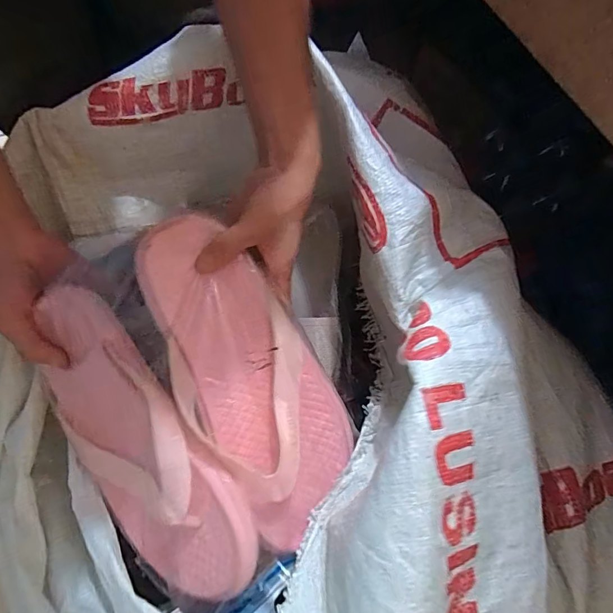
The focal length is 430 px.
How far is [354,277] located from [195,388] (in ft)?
0.741

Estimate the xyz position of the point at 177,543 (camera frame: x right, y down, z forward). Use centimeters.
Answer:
(-9.2, 17.0, 30.9)

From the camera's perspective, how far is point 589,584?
0.339 meters

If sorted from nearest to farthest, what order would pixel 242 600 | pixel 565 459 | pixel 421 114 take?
pixel 242 600 → pixel 565 459 → pixel 421 114

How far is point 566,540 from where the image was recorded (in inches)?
13.68

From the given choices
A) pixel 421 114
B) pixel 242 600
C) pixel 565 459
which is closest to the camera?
pixel 242 600

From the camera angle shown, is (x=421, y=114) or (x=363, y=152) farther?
(x=421, y=114)

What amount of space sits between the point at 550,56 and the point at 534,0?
0.032 metres

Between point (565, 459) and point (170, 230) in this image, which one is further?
point (565, 459)

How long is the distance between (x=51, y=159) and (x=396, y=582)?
17.96 inches

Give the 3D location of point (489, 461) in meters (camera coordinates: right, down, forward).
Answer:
(0.119, 0.101, 0.281)

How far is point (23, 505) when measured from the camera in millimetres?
327

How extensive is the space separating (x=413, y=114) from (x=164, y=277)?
297 mm

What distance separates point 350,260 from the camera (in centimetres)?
47.4

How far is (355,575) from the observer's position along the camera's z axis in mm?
255

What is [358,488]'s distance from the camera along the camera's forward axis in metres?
0.331

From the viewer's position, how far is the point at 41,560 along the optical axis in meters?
0.328

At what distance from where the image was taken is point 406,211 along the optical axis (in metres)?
0.332

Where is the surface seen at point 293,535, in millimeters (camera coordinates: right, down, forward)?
(-10, 173, 327)

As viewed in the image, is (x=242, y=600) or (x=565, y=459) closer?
(x=242, y=600)

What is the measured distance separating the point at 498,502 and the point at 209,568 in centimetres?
20.1

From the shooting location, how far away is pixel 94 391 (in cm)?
33.2

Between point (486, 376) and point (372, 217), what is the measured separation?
0.145 metres
